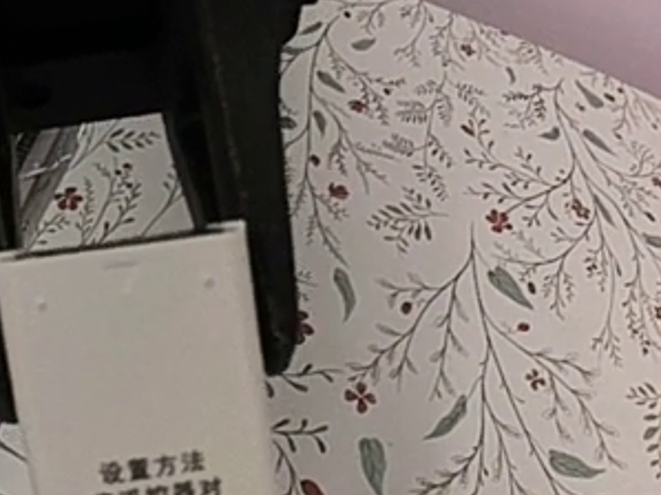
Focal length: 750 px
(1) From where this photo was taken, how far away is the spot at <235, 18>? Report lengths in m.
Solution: 0.097 m
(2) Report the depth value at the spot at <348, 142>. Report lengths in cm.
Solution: 45.3 cm
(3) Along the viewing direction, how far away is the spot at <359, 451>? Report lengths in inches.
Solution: 12.9 in
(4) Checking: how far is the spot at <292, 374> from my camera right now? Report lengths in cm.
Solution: 34.1 cm
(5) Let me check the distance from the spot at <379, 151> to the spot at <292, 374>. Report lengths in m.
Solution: 0.172 m
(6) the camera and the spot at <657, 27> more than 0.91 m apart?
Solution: no
